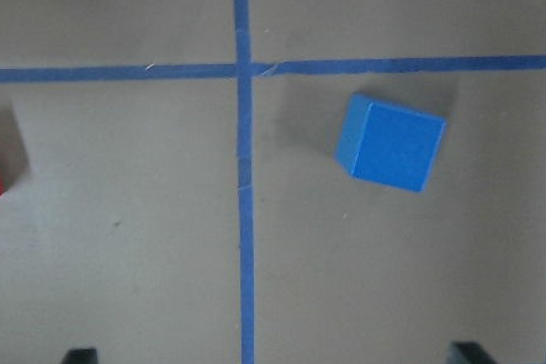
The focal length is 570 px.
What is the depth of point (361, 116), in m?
0.361
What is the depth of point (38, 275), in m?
0.421
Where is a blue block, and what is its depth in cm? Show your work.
Position in the image: (390, 140)
Endpoints: (341, 131), (434, 157)
Span in the image = √((434 − 341)² + (157 − 131)²) = 97 px
Physical span ≈ 6.2 cm
Depth = focal length × physical span / span in the image = 570 × 6.2 / 97 = 36.4 cm
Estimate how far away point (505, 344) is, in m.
0.441
